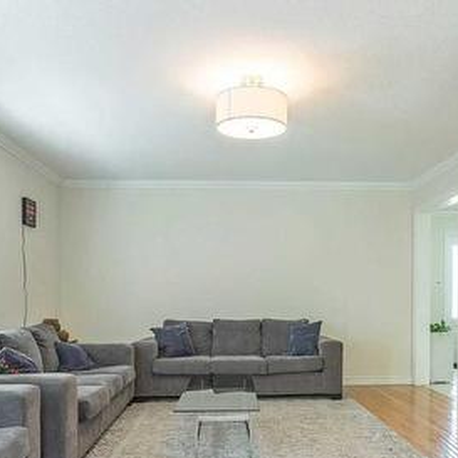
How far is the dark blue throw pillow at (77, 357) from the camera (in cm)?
485.2
